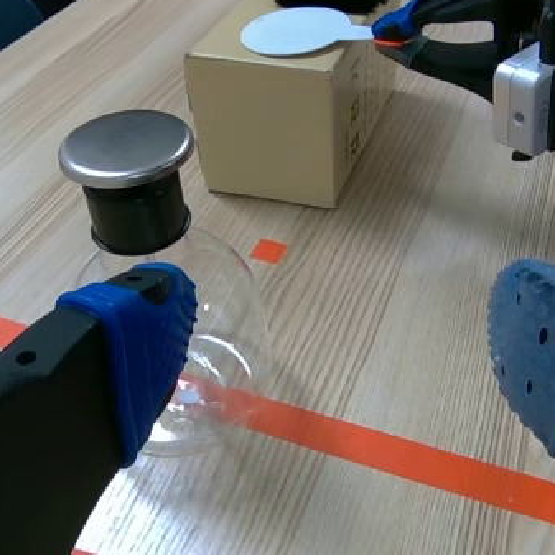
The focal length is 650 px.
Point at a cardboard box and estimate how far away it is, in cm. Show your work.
Position in the image: (284, 124)
Opposite edges: (211, 30), (351, 170)
Apparent size = sqrt((351 - 211)**2 + (170 - 30)**2) = 198 px
Actual size ~ 13.1 cm
Distance = focal length * actual size / apparent size = 650 * 13.1 / 198 = 43.0 cm
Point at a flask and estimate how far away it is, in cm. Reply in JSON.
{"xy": [124, 157], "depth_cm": 23.0}
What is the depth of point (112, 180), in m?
0.222
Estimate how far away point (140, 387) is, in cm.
11.6
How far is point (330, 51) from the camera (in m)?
0.393
